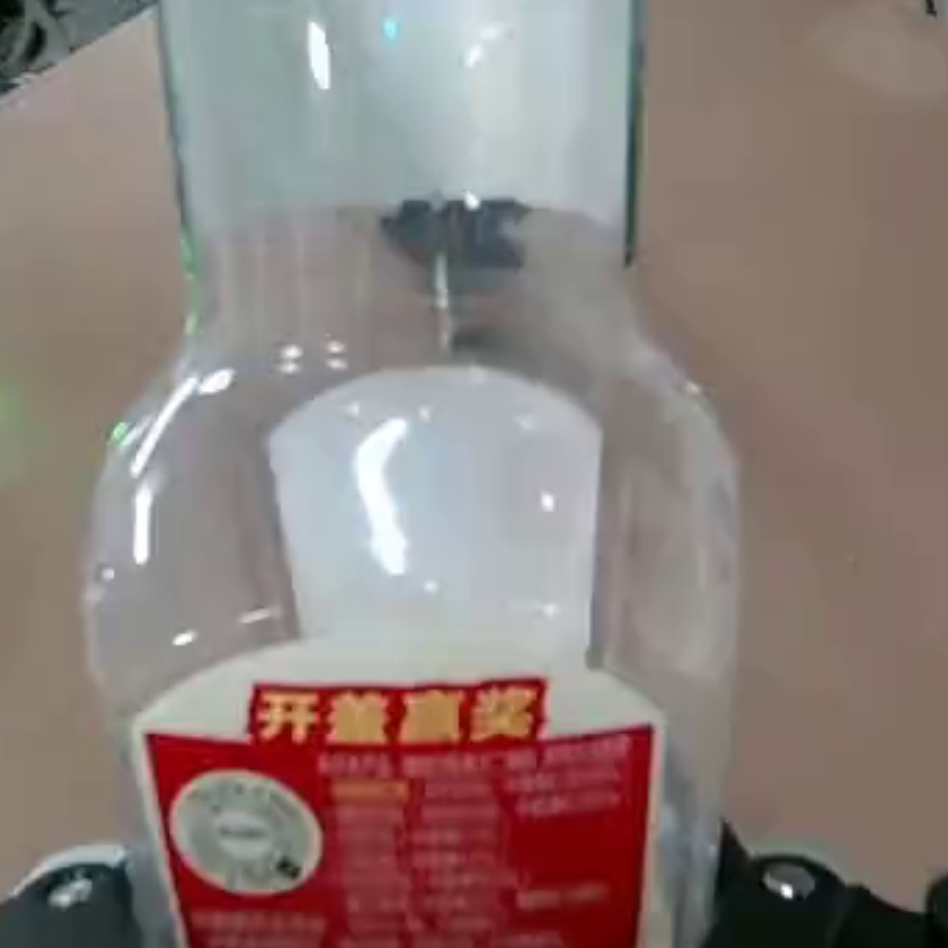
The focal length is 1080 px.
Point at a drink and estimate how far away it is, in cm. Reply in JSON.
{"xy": [432, 521], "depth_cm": 10.0}
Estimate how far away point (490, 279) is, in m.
0.106
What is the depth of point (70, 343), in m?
0.977
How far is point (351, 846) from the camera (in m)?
0.100
